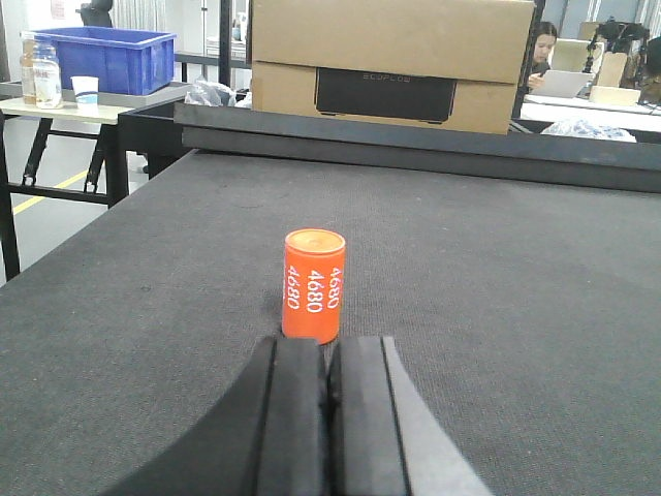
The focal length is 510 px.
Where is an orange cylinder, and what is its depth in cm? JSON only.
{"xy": [312, 284], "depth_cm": 37.2}
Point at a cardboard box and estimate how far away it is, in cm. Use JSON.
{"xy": [392, 62], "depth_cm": 87.3}
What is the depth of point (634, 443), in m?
0.33
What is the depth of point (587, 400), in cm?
36.3
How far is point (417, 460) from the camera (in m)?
0.07
